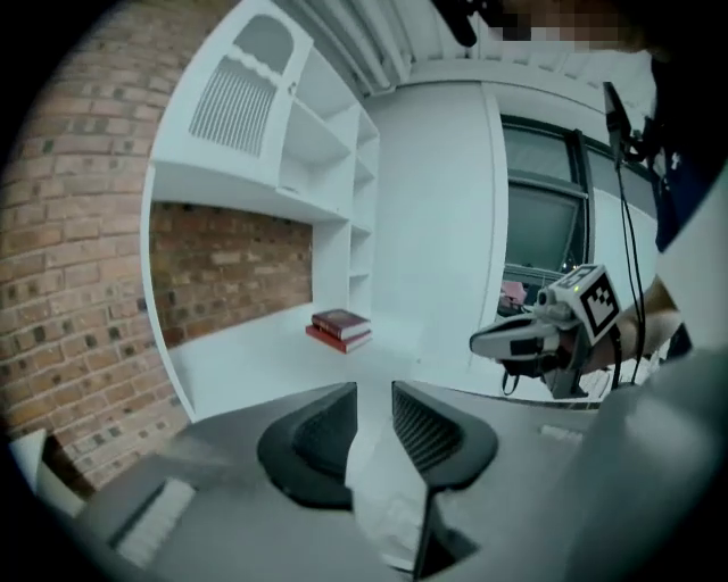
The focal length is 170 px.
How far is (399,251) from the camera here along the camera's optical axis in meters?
1.208

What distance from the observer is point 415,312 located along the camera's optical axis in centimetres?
124.9

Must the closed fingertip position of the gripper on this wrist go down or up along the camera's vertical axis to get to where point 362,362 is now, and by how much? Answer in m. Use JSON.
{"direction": "down", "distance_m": 0.169}

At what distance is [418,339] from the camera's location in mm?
733

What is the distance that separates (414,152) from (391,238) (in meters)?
0.677

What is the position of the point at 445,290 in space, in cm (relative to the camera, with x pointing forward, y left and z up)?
(114.5, -54.5, 3.6)

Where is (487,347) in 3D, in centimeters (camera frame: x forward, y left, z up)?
(18.2, -14.7, -6.4)

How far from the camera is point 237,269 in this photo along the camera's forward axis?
0.584 metres

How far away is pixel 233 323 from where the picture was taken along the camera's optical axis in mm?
592

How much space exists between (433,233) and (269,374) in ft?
3.918

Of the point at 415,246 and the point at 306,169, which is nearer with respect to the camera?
the point at 306,169

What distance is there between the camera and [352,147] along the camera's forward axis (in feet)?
2.115

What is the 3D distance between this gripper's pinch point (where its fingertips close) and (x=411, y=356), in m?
0.536

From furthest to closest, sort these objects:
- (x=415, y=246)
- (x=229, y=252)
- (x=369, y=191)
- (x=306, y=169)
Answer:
(x=415, y=246), (x=369, y=191), (x=306, y=169), (x=229, y=252)

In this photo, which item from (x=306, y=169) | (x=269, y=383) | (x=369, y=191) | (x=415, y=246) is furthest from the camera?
(x=415, y=246)

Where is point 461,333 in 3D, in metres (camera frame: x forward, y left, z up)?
(1.155, -0.687, -0.281)

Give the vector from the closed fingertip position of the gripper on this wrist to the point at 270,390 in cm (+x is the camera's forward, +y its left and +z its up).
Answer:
(27.2, 26.4, -19.7)

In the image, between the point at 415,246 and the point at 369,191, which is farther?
the point at 415,246

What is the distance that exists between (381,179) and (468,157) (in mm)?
648

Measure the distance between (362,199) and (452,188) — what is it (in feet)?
2.065

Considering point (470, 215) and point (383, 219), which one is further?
point (383, 219)

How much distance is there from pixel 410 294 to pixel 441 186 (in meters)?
0.805

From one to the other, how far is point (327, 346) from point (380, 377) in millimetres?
254

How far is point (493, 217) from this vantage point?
93.7 cm

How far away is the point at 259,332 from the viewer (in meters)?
0.618

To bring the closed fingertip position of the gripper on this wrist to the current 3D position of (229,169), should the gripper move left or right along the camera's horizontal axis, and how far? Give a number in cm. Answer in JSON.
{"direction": "left", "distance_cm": 29.8}

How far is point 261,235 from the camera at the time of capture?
65.4cm
